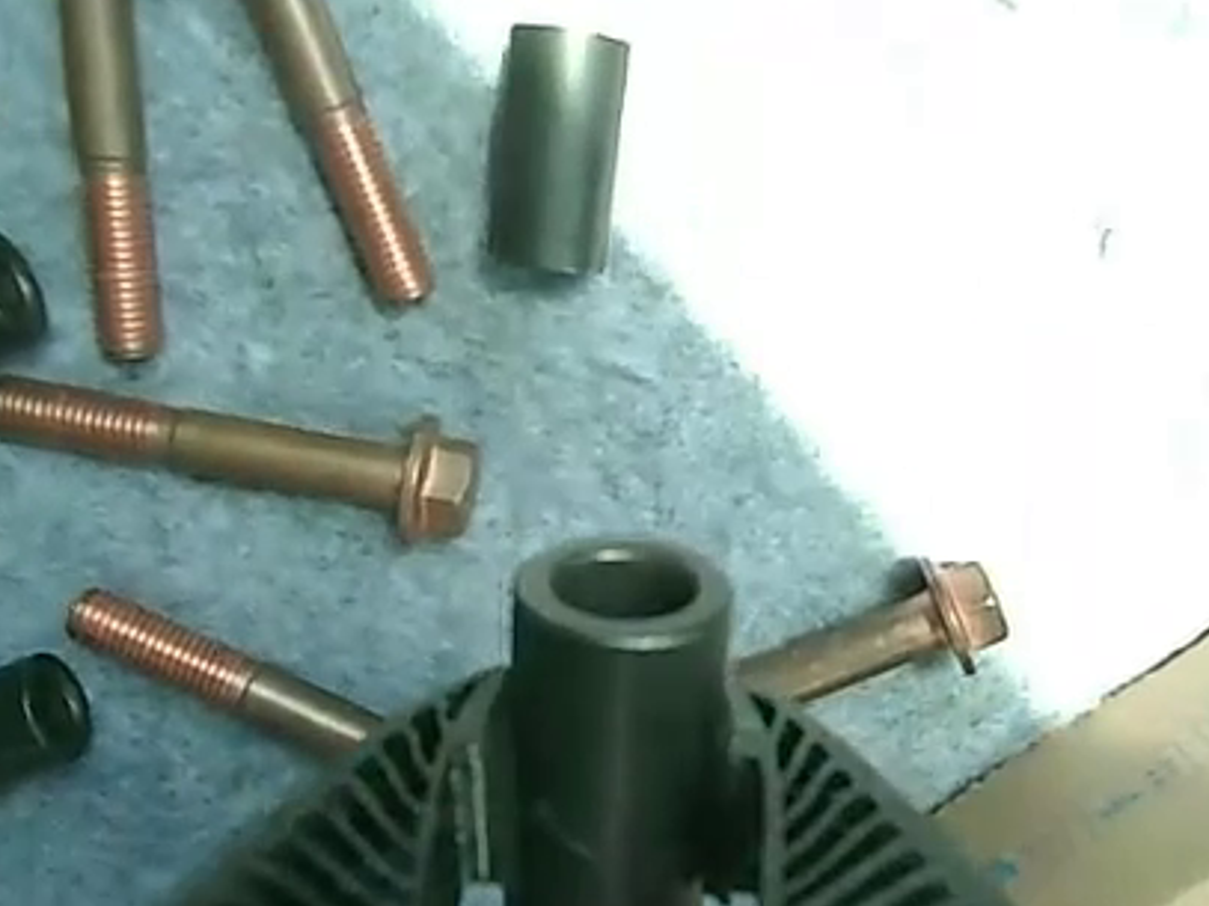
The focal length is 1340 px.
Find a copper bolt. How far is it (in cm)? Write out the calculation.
Pixel: (423, 479)
Endpoints: (0, 437), (476, 486)
Span in the image = √((476 - 0)² + (486 - 437)²) = 479 px
True span ≈ 7.4 cm
Distance = focal length × true span / span in the image = 1340 × 7.4 / 479 = 20.7 cm
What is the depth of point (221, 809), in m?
0.23
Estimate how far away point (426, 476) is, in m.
0.20
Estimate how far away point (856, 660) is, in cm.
21.9
